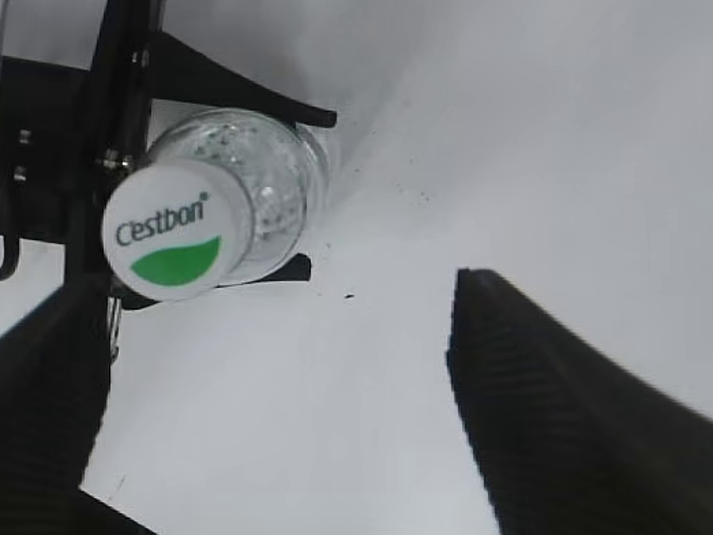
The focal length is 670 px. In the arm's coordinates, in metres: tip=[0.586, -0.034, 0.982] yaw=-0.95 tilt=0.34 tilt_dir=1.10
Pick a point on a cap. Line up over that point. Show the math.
Cap: pixel (173, 239)
Going straight down, the gripper lands at: (340, 183)
Gap right in the picture ≈ -0.028 m
Gap up in the picture ≈ 0.009 m (measured parallel to the ground, though from here the point appears below the landing spot)
Picture right, in the arm's axes = (cos(yaw), sin(yaw)) = (cos(-0.95), sin(-0.95)) = (0.582, -0.813)
Picture up, in the arm's axes = (-sin(yaw), cos(yaw)) = (0.813, 0.582)
Move = gap right × picture right + gap up × picture up = -0.028 × (0.582, -0.813) + 0.009 × (0.813, 0.582) = (-0.009, 0.028) m
New position = tip + move = (0.586, -0.034) + (-0.009, 0.028) = (0.577, -0.006) m
Distance to move = √((-0.009)² + 0.028²) = 0.029 m
Lined up before moving (within 0.02 m)? 0.029 ≥ 0.02, so no
